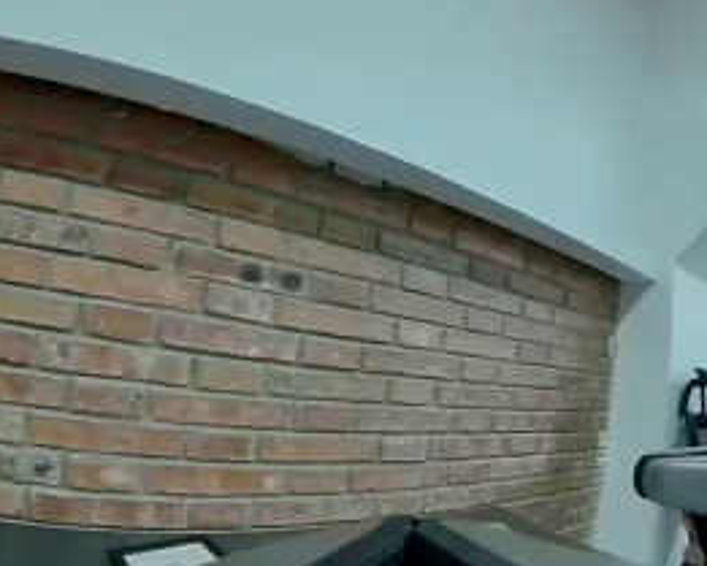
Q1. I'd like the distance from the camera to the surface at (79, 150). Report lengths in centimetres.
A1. I'd say 57.9 centimetres.

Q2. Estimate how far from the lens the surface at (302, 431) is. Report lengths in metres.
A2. Around 0.683 metres.

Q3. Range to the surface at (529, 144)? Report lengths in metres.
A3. About 0.819 metres from the camera.

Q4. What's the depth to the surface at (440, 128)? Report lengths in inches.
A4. 28.0 inches.

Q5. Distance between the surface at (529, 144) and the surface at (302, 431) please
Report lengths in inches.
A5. roughly 29.4 inches

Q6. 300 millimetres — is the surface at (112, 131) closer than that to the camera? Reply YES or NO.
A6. NO.

